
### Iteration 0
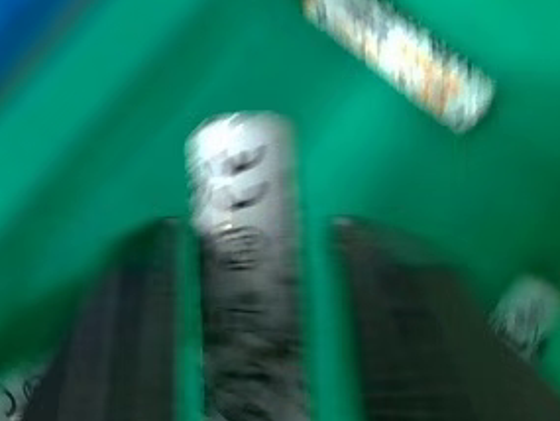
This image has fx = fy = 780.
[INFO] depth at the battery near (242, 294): 10.0 cm

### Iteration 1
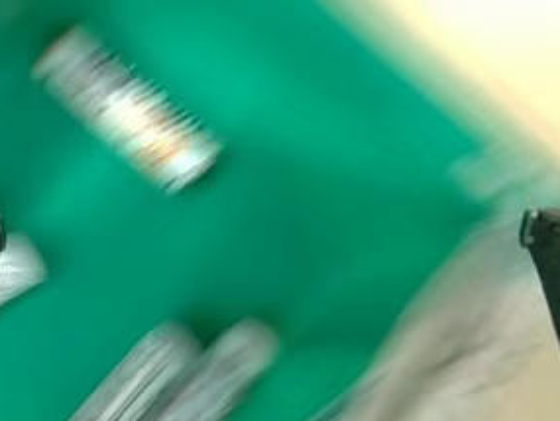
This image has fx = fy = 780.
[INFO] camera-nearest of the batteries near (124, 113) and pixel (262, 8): Pixel (262, 8)
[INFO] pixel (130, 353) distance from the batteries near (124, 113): 6.2 cm
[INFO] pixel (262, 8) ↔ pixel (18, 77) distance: 7.3 cm
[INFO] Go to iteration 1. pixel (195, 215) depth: 20.9 cm
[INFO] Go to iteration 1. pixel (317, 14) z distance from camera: 15.1 cm
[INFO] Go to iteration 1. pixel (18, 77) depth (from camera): 19.3 cm
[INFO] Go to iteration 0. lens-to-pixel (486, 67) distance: 19.5 cm
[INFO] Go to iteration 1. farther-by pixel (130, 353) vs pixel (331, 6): 5.1 cm
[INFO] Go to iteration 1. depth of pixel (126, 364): 19.7 cm
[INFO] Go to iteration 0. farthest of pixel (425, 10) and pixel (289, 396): Pixel (425, 10)
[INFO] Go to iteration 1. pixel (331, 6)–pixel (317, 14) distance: 0.4 cm
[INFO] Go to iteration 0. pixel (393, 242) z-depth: 9.2 cm
